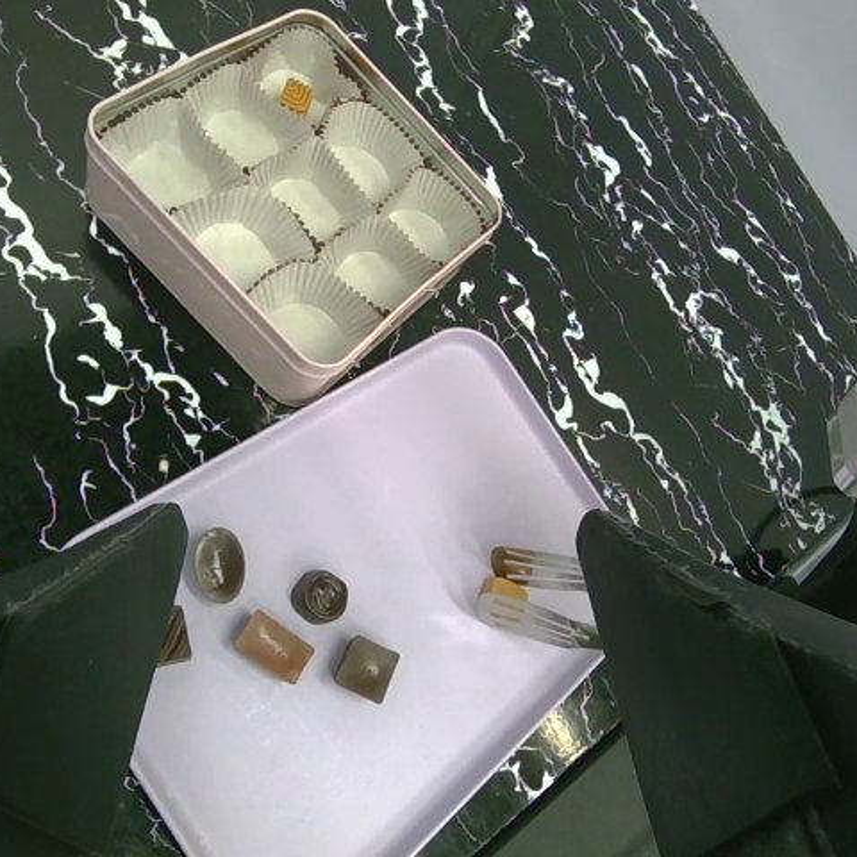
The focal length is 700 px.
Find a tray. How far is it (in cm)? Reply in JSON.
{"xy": [432, 463], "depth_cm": 42.3}
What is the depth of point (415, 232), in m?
0.472
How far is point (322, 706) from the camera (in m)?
0.355
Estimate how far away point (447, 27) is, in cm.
55.4
